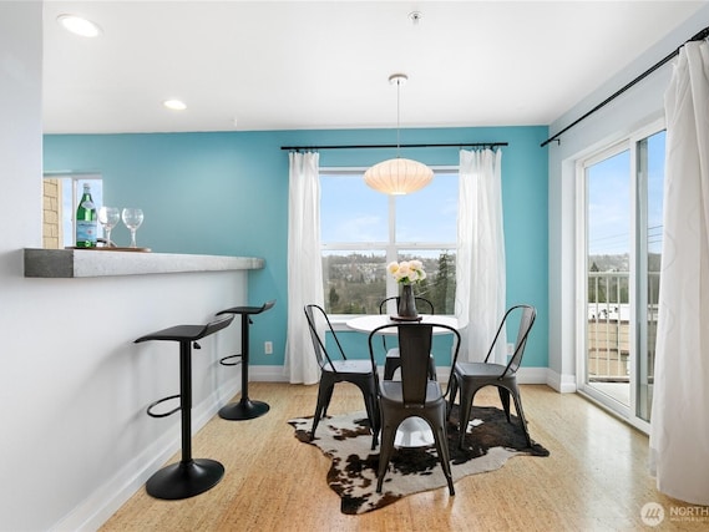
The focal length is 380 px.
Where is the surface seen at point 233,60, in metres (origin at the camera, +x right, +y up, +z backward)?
(-0.80, 1.36, -2.54)

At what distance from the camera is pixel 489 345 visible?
3560mm

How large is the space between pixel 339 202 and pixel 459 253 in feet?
4.31

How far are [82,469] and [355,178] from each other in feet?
10.3

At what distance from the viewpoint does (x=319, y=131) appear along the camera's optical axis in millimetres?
3876

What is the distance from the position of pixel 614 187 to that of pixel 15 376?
3805 millimetres

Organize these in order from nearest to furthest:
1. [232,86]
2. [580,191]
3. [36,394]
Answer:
[36,394], [232,86], [580,191]

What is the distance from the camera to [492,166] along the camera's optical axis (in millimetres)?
3639

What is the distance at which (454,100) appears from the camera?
10.3ft

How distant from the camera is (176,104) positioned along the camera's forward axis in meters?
3.24

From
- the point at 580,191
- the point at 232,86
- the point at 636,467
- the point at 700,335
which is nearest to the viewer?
the point at 700,335

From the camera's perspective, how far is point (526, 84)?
288 cm

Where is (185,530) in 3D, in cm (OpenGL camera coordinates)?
(-76, -118, -172)

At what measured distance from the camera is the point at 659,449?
6.39 feet

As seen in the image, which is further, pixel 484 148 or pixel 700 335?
pixel 484 148

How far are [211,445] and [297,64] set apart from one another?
2592 mm

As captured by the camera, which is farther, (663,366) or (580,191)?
(580,191)

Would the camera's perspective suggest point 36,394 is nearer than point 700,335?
Yes

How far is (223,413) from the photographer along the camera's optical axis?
2992 mm

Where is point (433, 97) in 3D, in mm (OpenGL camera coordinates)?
(634, 1357, -3096)

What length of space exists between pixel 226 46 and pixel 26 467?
2.34 metres

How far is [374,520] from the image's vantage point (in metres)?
1.77

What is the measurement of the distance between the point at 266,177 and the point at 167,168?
1035 mm
